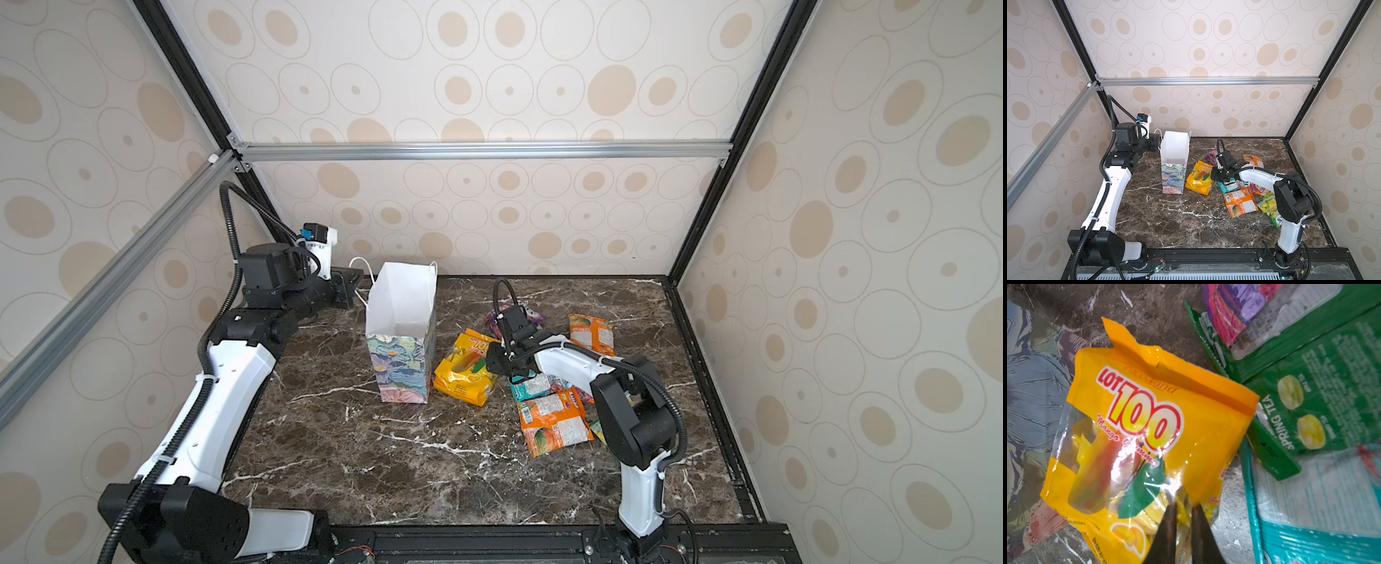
For the TCP to aim directly at the teal packet at pixel (x=1324, y=502), the required in-plane correction is 8.0 cm right and 1.0 cm up.
Looking through the camera, the teal packet at pixel (x=1324, y=502) is about 8.9 cm away.
